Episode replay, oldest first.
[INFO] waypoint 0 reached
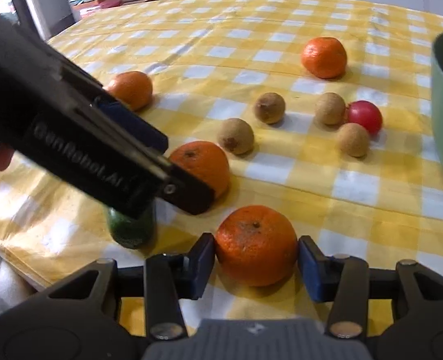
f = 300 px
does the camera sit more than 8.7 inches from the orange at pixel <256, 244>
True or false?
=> False
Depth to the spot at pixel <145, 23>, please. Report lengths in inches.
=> Depth: 19.6 inches.
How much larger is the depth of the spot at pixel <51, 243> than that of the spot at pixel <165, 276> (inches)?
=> Roughly 4.7 inches farther from the camera.
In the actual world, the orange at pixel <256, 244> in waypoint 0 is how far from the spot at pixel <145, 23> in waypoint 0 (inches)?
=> 20.0 inches or so.
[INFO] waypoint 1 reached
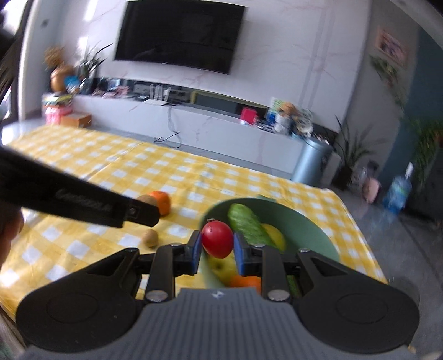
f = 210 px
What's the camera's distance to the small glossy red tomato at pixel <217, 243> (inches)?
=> It's about 5.2 inches away.
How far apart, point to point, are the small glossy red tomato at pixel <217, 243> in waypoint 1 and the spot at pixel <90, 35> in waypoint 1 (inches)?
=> Just about 104.8 inches.
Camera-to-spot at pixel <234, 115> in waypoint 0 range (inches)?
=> I'd say 10.3 inches.
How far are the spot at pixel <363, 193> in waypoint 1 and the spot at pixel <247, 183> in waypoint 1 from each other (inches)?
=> Just about 74.5 inches.
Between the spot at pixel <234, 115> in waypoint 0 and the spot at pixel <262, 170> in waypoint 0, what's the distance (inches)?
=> Around 2.8 inches.
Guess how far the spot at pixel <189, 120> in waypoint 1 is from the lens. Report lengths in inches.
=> Close to 66.5 inches.
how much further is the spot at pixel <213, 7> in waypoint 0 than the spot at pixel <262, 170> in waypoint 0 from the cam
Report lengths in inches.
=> 10.9 inches, approximately.
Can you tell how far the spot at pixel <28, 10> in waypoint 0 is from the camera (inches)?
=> 79.1 inches.
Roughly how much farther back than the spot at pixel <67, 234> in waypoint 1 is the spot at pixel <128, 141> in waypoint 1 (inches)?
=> The gap is 13.6 inches.
